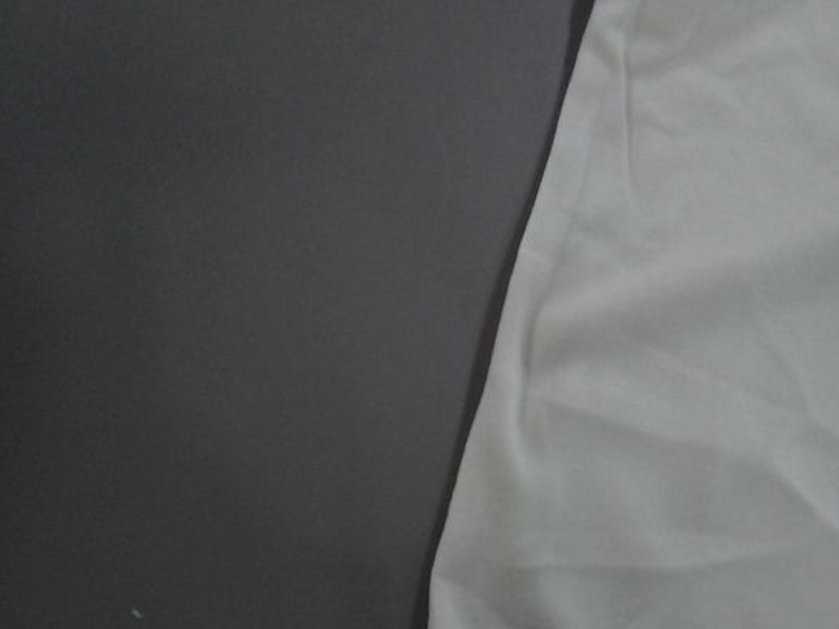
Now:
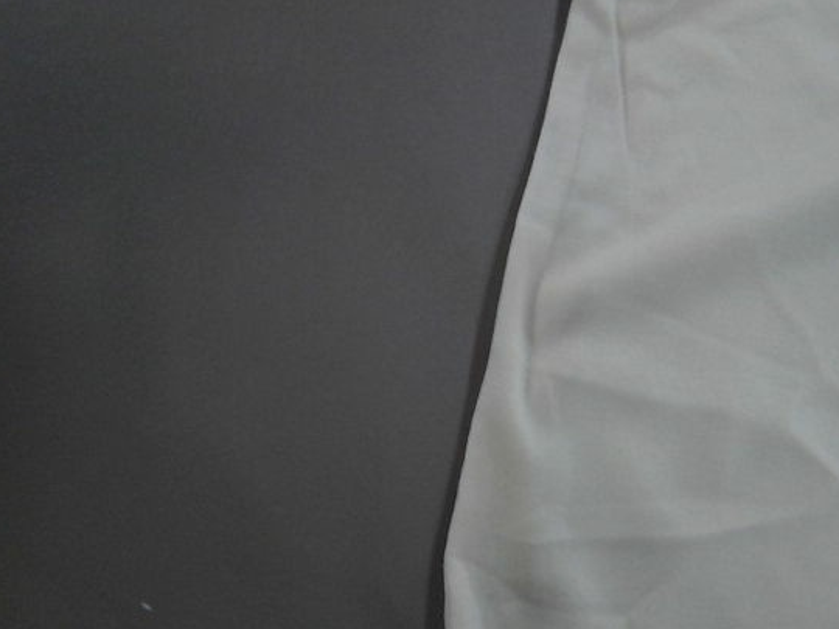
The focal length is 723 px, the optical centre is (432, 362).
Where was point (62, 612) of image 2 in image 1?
[53, 613]
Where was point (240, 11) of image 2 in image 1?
[258, 32]
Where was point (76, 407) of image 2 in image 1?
[78, 412]
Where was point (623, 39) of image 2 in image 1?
[631, 78]
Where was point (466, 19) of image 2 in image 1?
[479, 51]
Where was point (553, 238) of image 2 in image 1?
[554, 268]
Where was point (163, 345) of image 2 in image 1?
[167, 355]
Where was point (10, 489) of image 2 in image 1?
[8, 490]
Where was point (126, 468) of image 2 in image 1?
[123, 474]
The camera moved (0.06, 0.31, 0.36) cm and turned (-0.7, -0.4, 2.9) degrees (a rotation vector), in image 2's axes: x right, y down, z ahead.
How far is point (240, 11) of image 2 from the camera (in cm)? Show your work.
Same point in image 1: (258, 32)
Lens distortion: small
Without the rotation = (258, 32) rotated by (0.7, 0.4, -2.9) degrees = (246, 31)
Shift in y = 31 - 11 = 20 px
Pixels from centre = 31 - 362 = -331 px
Depth = (focal length * move down - pixels from centre * move ahead) / shift = (723 * 0.31 - (-331) * 0.36) / 20 = (224.13 - (-119.16)) / 20 = 343.29 / 20 = 17.2 cm
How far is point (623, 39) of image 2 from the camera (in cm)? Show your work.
Same point in image 1: (631, 78)
Lens distortion: small
Without the rotation = (631, 78) rotated by (0.7, 0.4, -2.9) degrees = (622, 57)
Shift in y = 57 - 39 = 18 px
Pixels from centre = 57 - 362 = -305 px
Depth = (focal length * move down - pixels from centre * move ahead) / shift = (723 * 0.31 - (-305) * 0.36) / 18 = (224.13 - (-109.8)) / 18 = 333.93 / 18 = 18.6 cm
